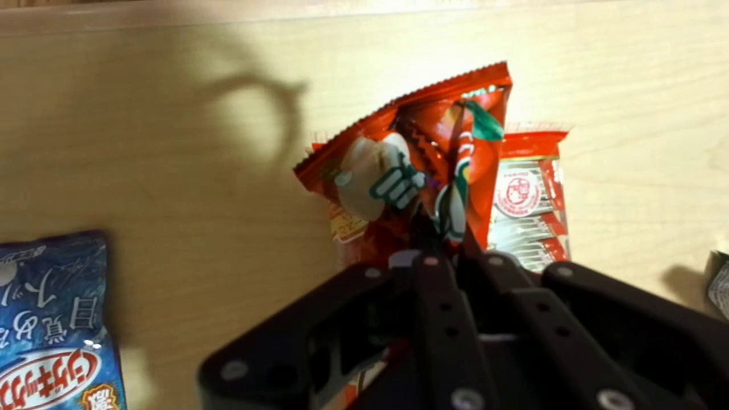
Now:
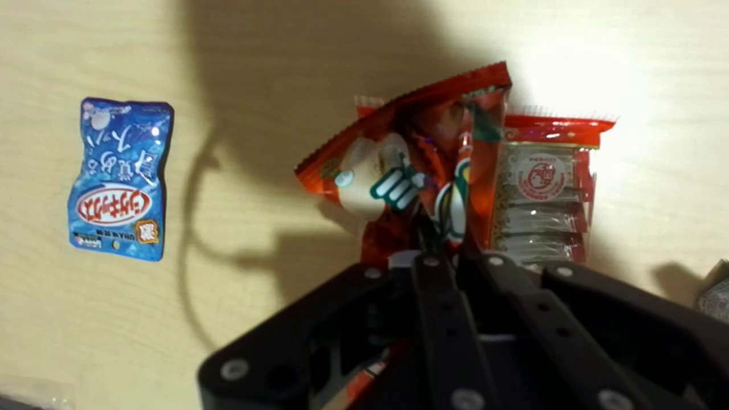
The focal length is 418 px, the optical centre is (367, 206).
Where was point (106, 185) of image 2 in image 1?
[27, 358]
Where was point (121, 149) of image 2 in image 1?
[42, 303]
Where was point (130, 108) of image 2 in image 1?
[44, 247]
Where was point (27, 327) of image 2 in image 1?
out of view
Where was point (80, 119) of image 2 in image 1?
out of view
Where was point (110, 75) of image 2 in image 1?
[6, 213]
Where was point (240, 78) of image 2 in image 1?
[190, 181]
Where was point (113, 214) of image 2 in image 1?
[44, 393]
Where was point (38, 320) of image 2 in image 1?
out of view
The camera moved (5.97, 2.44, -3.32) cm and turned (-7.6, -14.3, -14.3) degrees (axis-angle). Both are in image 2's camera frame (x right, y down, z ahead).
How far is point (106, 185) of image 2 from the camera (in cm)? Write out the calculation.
In image 1: (27, 358)
Lens distortion: small
Corrected for the turn = (27, 358) rotated by (7.6, 14.3, 14.3) degrees = (164, 220)
Parallax in x = 164 - 106 = 58 px
Pixels from centre = 164 - 367 = -203 px
Depth = (focal length * move right - pixels from centre * move ahead) / parallax = (418 * 5.97 - (-203) * (-3.32)) / 58 = (2495.46 - 673.96) / 58 = 1821.5 / 58 = 31.4 cm
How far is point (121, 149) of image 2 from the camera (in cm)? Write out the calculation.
In image 1: (42, 303)
Lens distortion: small
Corrected for the turn = (42, 303) rotated by (7.6, 14.3, 14.3) degrees = (181, 178)
Parallax in x = 181 - 121 = 60 px
Pixels from centre = 181 - 367 = -186 px
Depth = (focal length * move right - pixels from centre * move ahead) / parallax = (418 * 5.97 - (-186) * (-3.32)) / 60 = (2495.46 - 617.52) / 60 = 1877.94 / 60 = 31.3 cm
